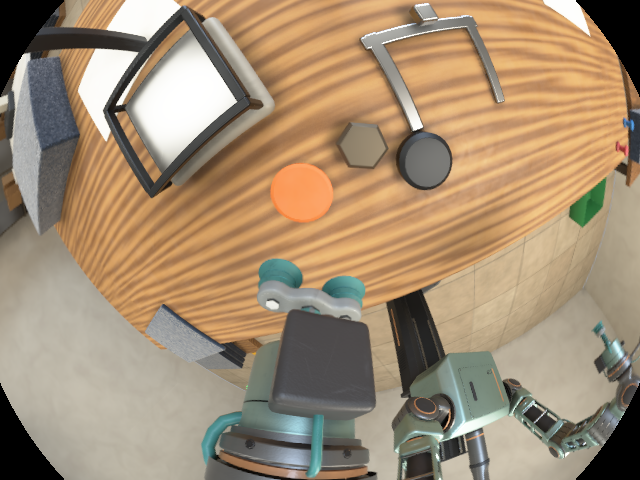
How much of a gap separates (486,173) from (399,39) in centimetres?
29.3

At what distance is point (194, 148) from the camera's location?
0.713 feet

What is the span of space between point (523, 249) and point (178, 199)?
2.34 meters

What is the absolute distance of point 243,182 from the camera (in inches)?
14.06

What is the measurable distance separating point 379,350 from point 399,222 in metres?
2.18

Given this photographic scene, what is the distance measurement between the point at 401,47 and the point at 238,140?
315 mm

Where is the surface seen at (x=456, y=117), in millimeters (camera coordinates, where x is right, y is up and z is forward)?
(235, 211, 267)

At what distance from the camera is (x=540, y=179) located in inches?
11.48

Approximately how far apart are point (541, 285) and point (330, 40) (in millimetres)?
3149

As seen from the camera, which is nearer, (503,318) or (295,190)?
(295,190)

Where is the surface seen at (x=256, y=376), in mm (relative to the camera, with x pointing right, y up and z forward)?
(-27, -59, 75)

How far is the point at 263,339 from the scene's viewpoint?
2.06 metres

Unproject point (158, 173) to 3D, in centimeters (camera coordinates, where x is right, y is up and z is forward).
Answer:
(-34.7, 14.3, 34.5)

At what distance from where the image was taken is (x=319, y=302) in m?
0.12

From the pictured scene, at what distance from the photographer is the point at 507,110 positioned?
0.23m

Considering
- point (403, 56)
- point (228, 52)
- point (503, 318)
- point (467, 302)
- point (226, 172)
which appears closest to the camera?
point (228, 52)

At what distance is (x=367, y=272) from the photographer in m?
0.45

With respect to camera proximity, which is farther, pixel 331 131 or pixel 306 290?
pixel 331 131

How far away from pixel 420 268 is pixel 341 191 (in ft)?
0.84

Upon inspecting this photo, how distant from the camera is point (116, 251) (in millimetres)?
481

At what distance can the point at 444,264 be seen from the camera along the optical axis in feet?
1.42

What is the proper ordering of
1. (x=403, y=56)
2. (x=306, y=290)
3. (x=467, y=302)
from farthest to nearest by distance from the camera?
(x=467, y=302), (x=403, y=56), (x=306, y=290)
